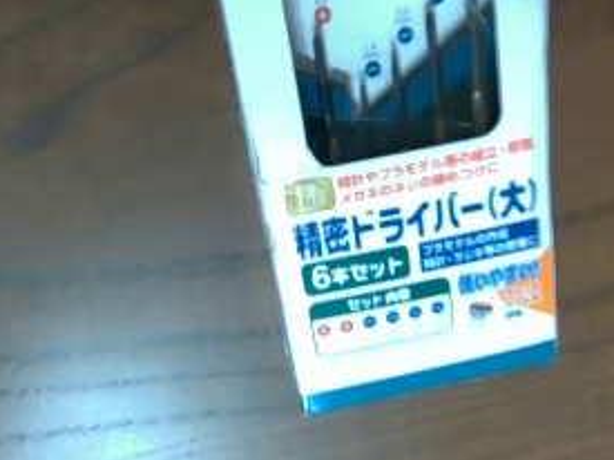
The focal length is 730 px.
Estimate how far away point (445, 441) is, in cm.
24.2
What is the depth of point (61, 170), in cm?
19.4
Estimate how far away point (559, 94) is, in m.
0.20
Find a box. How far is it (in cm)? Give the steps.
Position in the image: (385, 14)
Endpoints: (253, 168), (547, 160)
Span in the image = √((547 - 253)² + (168 - 160)²) = 294 px
True span ≈ 7.4 cm
Depth = focal length × true span / span in the image = 730 × 7.4 / 294 = 18.4 cm
